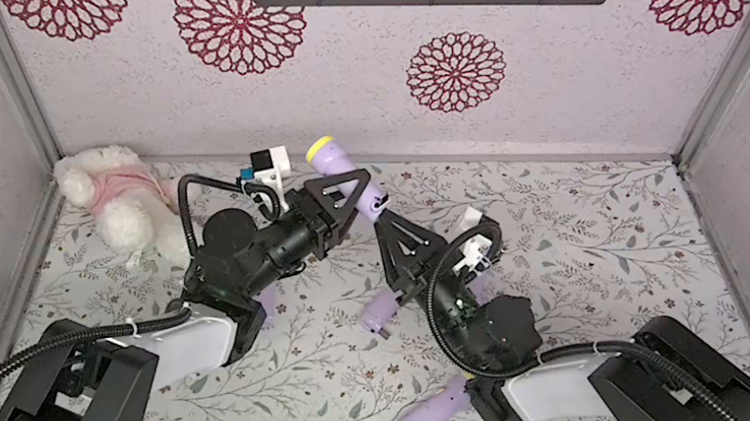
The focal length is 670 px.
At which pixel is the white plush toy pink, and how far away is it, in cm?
(139, 209), 93.3 cm
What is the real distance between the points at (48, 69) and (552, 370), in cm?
93.4
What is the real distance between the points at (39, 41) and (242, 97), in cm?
33.6
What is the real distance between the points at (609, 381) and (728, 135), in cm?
84.3
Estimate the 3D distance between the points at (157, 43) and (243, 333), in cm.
58.6
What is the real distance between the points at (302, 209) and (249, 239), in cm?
9.0
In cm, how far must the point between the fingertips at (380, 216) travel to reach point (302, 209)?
10.7
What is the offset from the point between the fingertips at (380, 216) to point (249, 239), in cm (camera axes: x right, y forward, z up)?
-14.2, -12.4, -2.4
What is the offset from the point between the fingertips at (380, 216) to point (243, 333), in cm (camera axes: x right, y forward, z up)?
-15.2, -9.2, -12.7
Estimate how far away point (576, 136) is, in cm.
125.5
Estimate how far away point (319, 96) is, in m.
1.174
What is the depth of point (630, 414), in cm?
53.0
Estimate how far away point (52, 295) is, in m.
1.054
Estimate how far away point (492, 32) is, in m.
1.079
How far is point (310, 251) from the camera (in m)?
0.774
